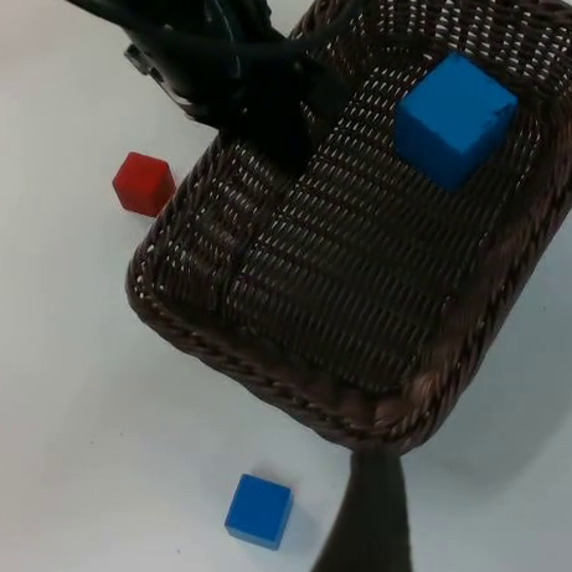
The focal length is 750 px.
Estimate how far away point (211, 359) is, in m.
0.382
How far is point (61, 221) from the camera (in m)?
0.519
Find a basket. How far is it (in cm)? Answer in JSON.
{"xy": [393, 225], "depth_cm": 49.4}
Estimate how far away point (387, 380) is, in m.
0.448
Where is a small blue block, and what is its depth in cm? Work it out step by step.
Position in the image: (258, 511)
Edges: (249, 541), (270, 480)
Span in the image = sqrt((270 - 249)**2 + (541 - 480)**2) = 65 px
Actual span ~ 3.3 cm
Distance = focal length * actual span / span in the image = 750 * 3.3 / 65 = 38.1 cm
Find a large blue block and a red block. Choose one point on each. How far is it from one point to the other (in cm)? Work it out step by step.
Large blue block: pixel (455, 116), depth ~ 46.5 cm
Red block: pixel (143, 181), depth ~ 49.8 cm
Offset across the image ~ 20.2 cm
Depth offset = 49.8 - 46.5 = 3.3 cm
Distance = sqrt(offset across the image**2 + depth offset**2) = sqrt(20.2**2 + 3.3**2) = 20.5 cm
